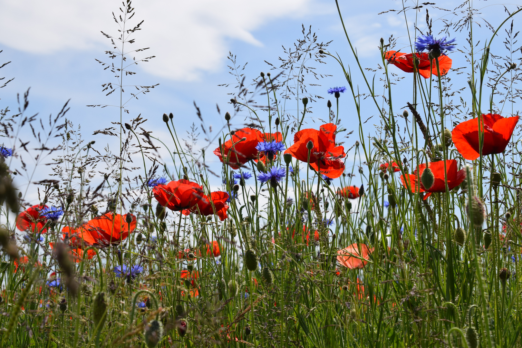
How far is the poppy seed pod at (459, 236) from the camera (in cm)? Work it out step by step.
Edge pixels: (459, 227), (459, 245)
Real span ≈ 2.3 cm
Span in the image = 245 - 227 = 18 px
Focal length ≈ 960 px
Distance = focal length × real span / span in the image = 960 × 2.3 / 18 = 122.7 cm
